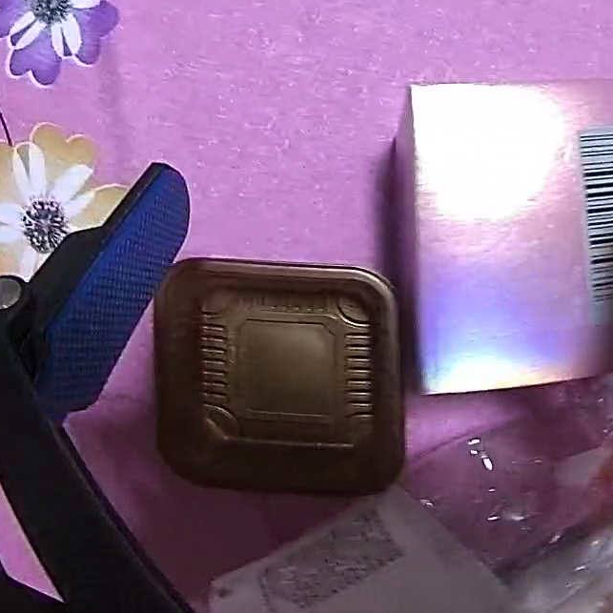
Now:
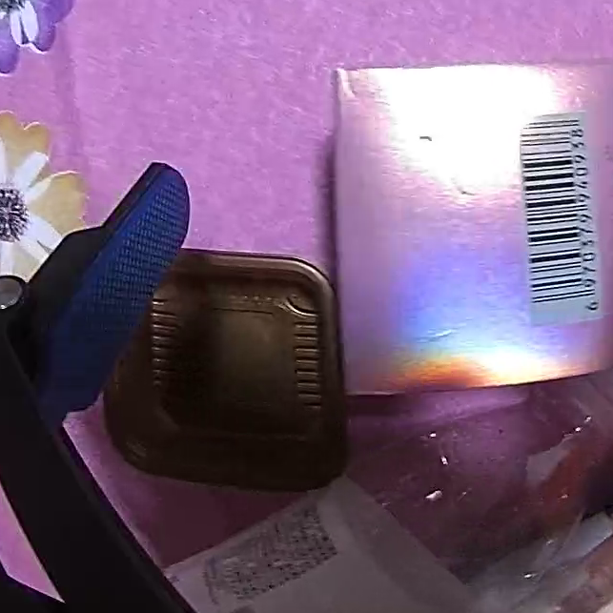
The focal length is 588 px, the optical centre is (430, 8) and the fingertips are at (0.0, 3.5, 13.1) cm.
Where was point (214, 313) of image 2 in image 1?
[264, 324]
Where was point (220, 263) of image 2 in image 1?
[269, 273]
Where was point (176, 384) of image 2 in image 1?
[224, 395]
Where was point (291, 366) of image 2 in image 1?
[342, 375]
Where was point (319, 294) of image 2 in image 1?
[373, 304]
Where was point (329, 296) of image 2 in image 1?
[387, 304]
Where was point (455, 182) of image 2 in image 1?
[521, 190]
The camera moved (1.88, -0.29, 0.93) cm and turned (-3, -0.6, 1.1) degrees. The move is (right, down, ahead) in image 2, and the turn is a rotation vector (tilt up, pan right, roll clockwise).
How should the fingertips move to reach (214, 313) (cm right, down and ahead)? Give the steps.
In image 1: (264, 324)
Lens distortion: too large to triangulate
Depth ≈ 15.0 cm
Right of the camera ≈ -6.5 cm
Down from the camera ≈ 9.1 cm
Offset = (right, down, depth) − fingertips = (-6.5, 9.1, 15.0) − (0.0, 3.5, 13.1) = (-6.5, 5.6, 1.9) cm
Between the fingers? no
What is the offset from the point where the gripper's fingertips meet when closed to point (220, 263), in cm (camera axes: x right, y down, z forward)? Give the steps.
In image 1: (269, 273)
Lens distortion: too large to triangulate
Depth ≈ 13.8 cm
Right of the camera ≈ -5.6 cm
Down from the camera ≈ 6.8 cm
Offset = (right, down, depth) − fingertips = (-5.6, 6.8, 13.8) − (0.0, 3.5, 13.1) = (-5.6, 3.3, 0.7) cm
Between the fingers? no
